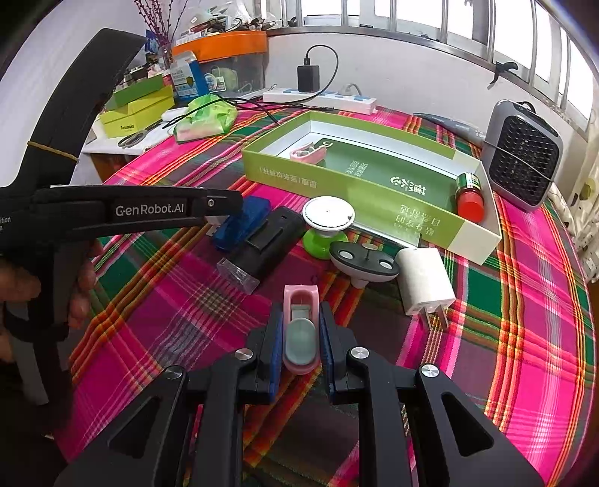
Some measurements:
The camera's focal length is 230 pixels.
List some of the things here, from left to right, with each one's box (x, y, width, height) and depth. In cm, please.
- yellow box: [99, 85, 75, 52]; 40.1 cm
- green plastic bag: [174, 94, 64, 49]; 30.3 cm
- green cardboard box: [242, 112, 260, 152]; 16.7 cm
- white power strip: [262, 88, 115, 27]; 37.0 cm
- white power adapter: [395, 248, 61, 67]; 12.1 cm
- red bottle: [456, 173, 28, 51]; 16.0 cm

